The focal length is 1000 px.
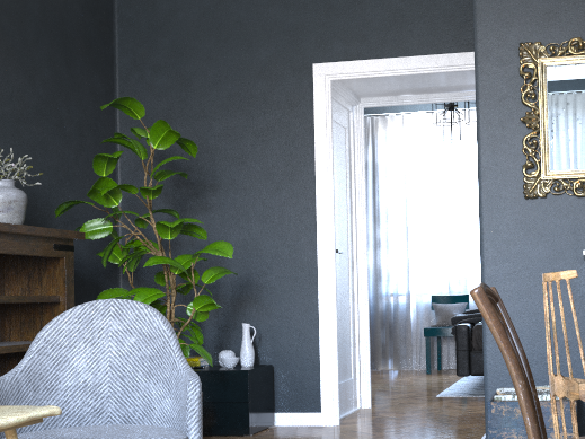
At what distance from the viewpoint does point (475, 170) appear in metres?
10.6

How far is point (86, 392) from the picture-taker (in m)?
3.25

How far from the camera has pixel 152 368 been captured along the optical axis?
127 inches

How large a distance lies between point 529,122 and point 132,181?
291 cm

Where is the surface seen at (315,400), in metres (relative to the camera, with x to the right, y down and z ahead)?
(0.14, 1.14, 6.26)

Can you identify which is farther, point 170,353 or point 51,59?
point 51,59

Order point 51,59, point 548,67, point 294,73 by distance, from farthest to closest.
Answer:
point 294,73 > point 51,59 > point 548,67

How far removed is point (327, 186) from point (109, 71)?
5.44ft

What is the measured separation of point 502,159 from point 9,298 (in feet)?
8.01

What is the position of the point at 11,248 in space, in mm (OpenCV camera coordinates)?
(-1287, 139, 4740)

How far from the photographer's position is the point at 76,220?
6.20 metres

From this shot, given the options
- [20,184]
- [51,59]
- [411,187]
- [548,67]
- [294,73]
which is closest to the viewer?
[548,67]

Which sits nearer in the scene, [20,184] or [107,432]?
[107,432]

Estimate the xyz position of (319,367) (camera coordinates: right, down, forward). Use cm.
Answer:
(17, 93, 627)

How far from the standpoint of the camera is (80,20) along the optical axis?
6388 millimetres

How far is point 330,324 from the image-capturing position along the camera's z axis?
6231mm

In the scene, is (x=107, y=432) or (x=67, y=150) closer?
(x=107, y=432)

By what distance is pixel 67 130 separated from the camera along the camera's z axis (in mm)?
6154

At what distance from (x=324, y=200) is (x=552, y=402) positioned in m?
3.74

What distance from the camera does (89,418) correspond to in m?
3.24

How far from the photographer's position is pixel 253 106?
21.4ft

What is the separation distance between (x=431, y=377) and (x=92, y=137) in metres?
4.55

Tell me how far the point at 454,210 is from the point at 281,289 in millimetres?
4672
